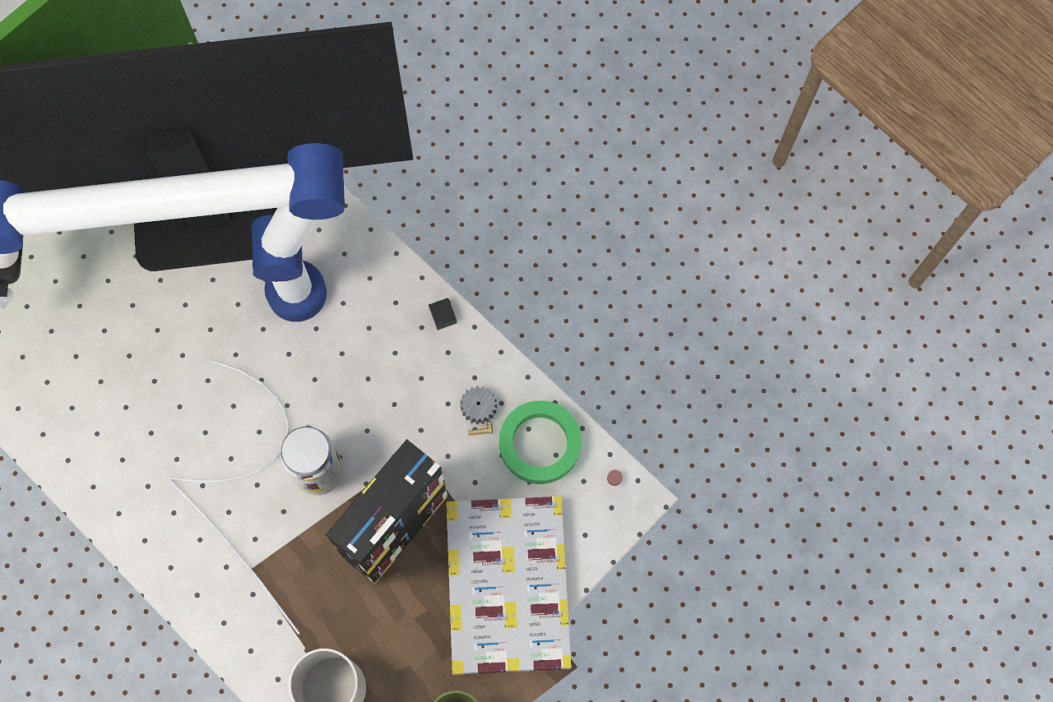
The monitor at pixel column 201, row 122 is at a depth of 6.1 ft.
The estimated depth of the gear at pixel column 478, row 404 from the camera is 6.7 ft.
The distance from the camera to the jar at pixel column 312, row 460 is 6.2 ft.
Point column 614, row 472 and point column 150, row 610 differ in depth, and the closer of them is point column 614, row 472.
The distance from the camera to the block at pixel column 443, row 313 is 6.8 ft.
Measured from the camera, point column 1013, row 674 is 9.2 ft away.
